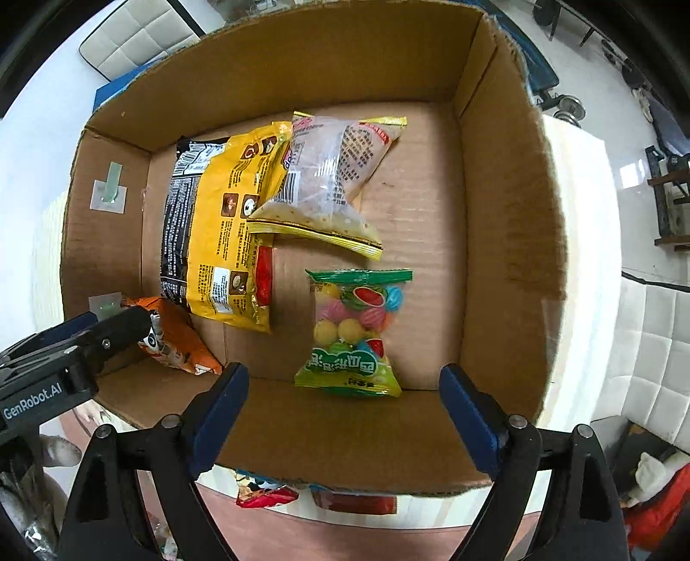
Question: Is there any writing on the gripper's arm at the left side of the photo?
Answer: Yes, the arm has white lettering on it.

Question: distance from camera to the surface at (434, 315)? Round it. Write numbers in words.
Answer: seven inches

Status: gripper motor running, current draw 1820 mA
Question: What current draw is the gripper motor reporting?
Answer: 1820 mA

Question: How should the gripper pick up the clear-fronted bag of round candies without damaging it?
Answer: Gently, with a light squeeze

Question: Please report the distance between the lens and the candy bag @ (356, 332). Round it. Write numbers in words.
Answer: seven inches

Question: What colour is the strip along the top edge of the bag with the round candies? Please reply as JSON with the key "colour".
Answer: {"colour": "green"}

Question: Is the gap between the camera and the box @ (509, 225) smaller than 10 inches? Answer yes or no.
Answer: yes

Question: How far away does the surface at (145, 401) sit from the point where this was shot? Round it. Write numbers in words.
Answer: six inches

